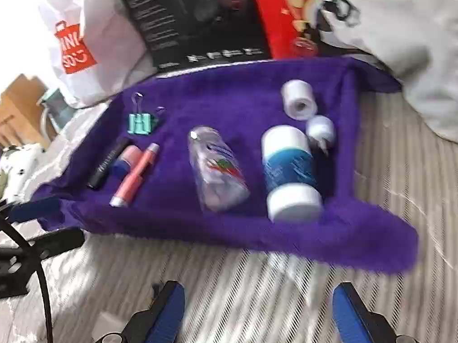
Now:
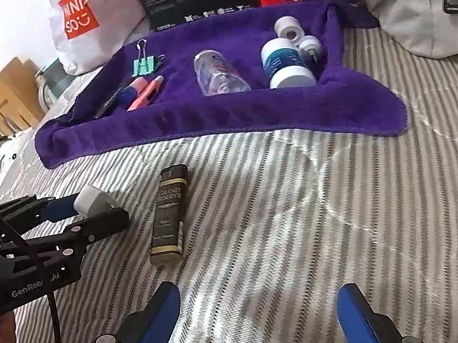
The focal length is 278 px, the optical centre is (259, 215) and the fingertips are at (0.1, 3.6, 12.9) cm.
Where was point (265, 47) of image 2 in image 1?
[267, 137]
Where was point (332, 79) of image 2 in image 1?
[337, 219]
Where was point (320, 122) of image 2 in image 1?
[320, 257]
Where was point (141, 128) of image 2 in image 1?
[131, 227]
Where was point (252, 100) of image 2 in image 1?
[246, 232]
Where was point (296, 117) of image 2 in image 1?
[294, 251]
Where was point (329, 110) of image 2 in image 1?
[330, 250]
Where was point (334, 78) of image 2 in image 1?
[338, 217]
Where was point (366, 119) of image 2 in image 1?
[371, 255]
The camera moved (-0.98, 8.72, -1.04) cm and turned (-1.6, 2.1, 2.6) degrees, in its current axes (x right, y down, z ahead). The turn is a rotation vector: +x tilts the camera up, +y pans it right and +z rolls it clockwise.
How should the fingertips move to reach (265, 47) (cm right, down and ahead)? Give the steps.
Same point in image 1: (267, 137)
Lens distortion: too large to triangulate
Estimated depth ≈ 21.9 cm
Right of the camera ≈ 0.6 cm
Down from the camera ≈ -15.2 cm
Offset = (right, down, depth) - fingertips = (0.6, -15.2, 21.9) - (0.1, 3.6, 12.9) = (0.5, -18.8, 9.0) cm
Would closing now pinch that exact spot? no
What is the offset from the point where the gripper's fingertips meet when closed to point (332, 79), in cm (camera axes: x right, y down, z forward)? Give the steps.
Same point in image 1: (337, 219)
Lens distortion: too large to triangulate
Estimated depth ≈ 16.6 cm
Right of the camera ≈ 4.9 cm
Down from the camera ≈ -9.1 cm
Offset = (right, down, depth) - fingertips = (4.9, -9.1, 16.6) - (0.1, 3.6, 12.9) = (4.8, -12.7, 3.7) cm
Would closing now pinch that exact spot? no
